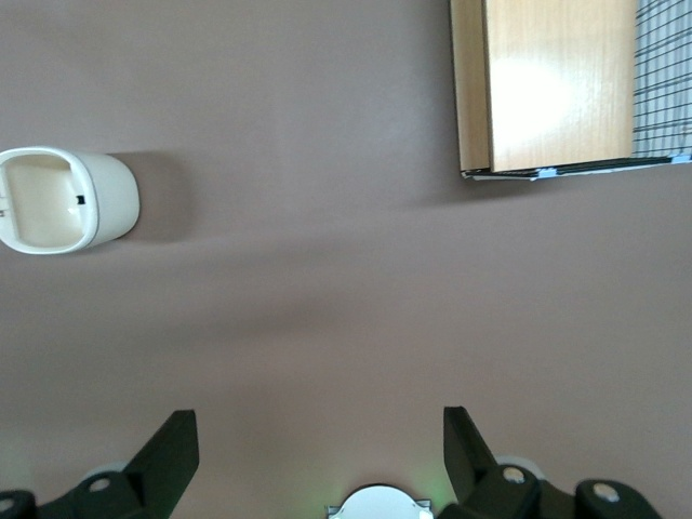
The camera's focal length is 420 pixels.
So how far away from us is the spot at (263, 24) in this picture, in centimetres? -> 57.4 cm.
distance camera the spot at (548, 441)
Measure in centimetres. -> It's about 72.1 cm away.
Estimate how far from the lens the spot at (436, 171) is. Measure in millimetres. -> The spot at (436, 171) sits about 618 mm away.
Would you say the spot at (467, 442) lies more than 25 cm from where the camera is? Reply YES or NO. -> NO
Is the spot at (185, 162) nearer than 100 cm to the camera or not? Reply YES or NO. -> YES
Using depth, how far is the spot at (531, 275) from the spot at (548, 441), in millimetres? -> They're about 308 mm apart.
